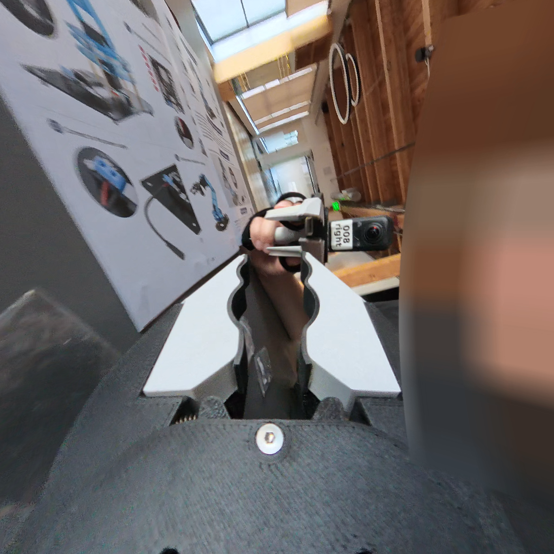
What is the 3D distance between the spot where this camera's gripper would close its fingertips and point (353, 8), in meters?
6.89

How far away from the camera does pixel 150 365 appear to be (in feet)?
0.23

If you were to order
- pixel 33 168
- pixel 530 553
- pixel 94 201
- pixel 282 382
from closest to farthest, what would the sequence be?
1. pixel 33 168
2. pixel 94 201
3. pixel 530 553
4. pixel 282 382

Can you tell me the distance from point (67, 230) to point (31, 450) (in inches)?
2.92

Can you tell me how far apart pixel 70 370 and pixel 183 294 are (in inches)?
3.23

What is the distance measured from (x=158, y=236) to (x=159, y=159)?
0.207ft

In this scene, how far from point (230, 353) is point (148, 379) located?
0.02 m

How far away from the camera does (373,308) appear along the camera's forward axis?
0.299 feet

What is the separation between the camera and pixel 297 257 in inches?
10.01

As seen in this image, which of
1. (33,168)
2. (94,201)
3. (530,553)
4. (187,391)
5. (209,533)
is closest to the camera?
(209,533)

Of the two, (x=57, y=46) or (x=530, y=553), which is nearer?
(x=57, y=46)

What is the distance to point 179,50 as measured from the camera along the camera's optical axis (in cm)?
27.2

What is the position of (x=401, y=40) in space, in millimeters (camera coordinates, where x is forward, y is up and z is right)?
(3668, 3727, 1960)

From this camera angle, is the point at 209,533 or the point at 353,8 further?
the point at 353,8

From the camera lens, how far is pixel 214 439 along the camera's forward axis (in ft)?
0.17

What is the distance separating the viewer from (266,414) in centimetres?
24.9

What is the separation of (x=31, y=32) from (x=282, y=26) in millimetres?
6651

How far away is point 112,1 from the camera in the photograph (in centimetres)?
15.5

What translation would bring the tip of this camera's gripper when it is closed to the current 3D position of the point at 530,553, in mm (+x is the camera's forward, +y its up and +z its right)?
(2, -199, 170)

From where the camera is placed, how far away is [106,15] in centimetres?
14.8

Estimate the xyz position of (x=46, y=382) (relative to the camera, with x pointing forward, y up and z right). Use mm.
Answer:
(73, -33, -72)

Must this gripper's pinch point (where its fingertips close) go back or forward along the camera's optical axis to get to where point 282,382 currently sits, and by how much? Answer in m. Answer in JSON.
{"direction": "forward", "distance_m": 0.194}

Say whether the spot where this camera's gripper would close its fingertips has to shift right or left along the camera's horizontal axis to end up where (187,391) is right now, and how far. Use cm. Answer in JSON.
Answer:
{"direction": "left", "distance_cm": 2.4}

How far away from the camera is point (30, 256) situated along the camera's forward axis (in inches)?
3.07

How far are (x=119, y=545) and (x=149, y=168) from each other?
175mm

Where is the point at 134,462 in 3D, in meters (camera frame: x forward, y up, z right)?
(0.047, -0.037, -0.029)

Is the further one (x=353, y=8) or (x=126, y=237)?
(x=353, y=8)
